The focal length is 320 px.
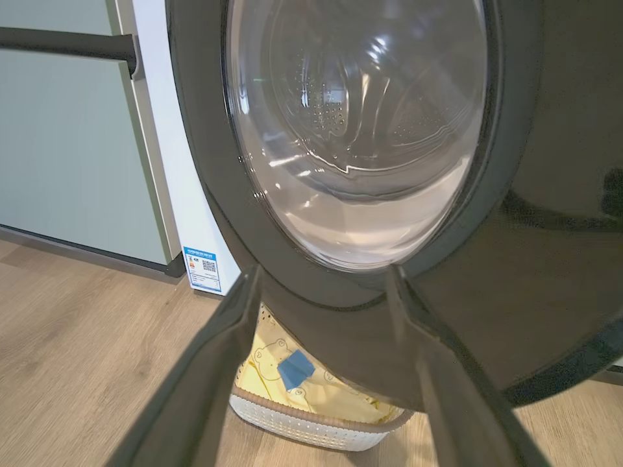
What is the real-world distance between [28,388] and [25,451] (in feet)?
0.361

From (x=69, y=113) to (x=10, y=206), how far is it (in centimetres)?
34.9

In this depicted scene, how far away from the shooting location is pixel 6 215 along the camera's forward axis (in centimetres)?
69.6

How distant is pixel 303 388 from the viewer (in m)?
0.485

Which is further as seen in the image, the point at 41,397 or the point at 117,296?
the point at 117,296

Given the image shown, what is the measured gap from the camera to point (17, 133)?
542 millimetres

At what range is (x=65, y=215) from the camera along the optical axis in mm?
644

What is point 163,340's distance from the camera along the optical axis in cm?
62.9

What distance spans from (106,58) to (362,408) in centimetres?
60.0

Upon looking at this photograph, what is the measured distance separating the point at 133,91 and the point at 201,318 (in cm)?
44.2

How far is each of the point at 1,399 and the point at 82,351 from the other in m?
0.132

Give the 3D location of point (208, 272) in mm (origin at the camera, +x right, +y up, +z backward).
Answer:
(-204, -78, -644)

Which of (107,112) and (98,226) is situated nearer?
(107,112)

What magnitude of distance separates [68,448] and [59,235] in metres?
0.424

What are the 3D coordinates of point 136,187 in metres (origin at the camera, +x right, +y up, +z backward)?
(-0.299, 0.078, -0.551)

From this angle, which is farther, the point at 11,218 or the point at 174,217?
the point at 11,218

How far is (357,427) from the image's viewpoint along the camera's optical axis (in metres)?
0.384

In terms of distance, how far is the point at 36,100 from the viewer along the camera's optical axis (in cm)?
48.9

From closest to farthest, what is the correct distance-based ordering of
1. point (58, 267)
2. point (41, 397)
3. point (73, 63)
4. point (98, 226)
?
point (73, 63) → point (41, 397) → point (98, 226) → point (58, 267)

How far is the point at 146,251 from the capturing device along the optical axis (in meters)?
0.655

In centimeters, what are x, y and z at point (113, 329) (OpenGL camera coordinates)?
(-39.5, -19.2, -64.8)

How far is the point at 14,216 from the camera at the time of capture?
0.694 m

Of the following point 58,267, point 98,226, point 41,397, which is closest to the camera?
point 41,397
